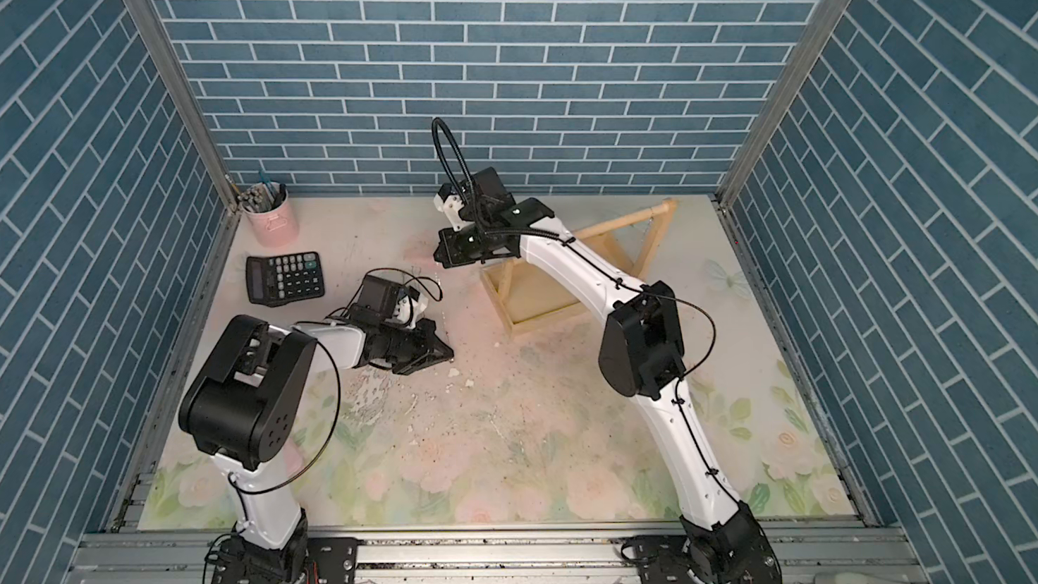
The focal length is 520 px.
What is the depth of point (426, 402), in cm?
91.7
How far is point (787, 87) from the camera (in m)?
1.026
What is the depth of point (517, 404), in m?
0.916
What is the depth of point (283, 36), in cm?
95.9
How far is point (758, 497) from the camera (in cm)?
82.0
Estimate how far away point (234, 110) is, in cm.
108.3
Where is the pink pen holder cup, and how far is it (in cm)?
(277, 227), 107.1 cm
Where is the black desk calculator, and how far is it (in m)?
(273, 279), 1.051 m
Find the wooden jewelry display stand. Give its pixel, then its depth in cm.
(528, 299), 102.6 cm
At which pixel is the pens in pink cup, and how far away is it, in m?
(267, 195), 1.088 m
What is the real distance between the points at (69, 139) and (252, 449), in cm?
56.2
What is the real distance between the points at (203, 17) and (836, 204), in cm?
117.2
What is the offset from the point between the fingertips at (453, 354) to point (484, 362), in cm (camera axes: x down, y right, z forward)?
2.0, 5.9, 2.1
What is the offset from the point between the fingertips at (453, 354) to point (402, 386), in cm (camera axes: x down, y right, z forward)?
5.6, -9.1, -0.9
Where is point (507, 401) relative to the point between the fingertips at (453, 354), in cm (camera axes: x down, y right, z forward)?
7.9, 9.7, -2.3
